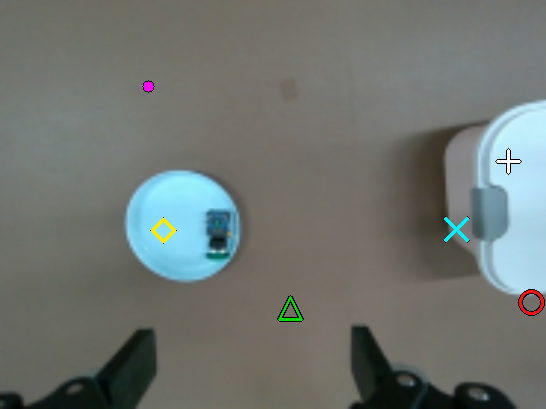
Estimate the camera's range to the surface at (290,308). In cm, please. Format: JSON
{"value_cm": 58.0}
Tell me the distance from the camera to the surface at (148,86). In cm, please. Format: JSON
{"value_cm": 50.6}
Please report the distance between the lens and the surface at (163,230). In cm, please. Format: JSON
{"value_cm": 55.1}
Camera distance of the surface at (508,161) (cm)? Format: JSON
{"value_cm": 37.2}
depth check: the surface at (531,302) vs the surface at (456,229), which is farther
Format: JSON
{"value": "surface at (531,302)"}
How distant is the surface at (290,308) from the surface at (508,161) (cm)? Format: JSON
{"value_cm": 39.1}
